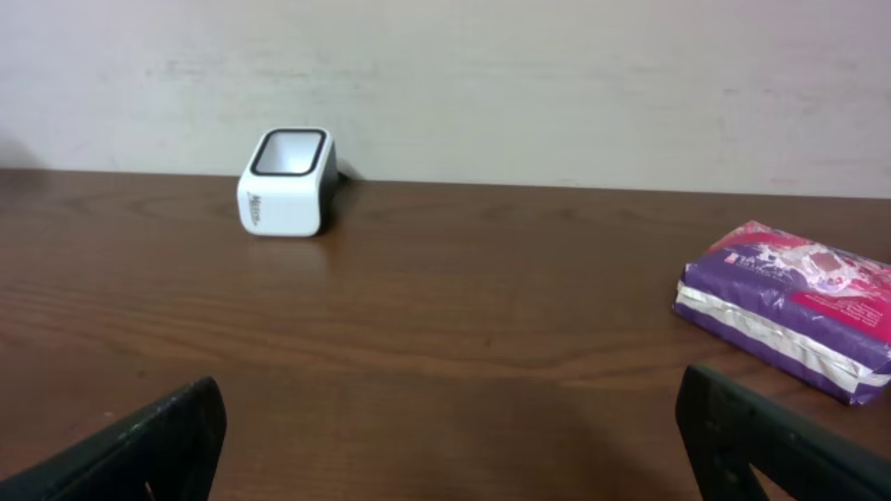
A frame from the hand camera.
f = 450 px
(1) How far is the purple-and-red package from my fingertips in metres? Return JSON.
Solution: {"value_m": 0.323}
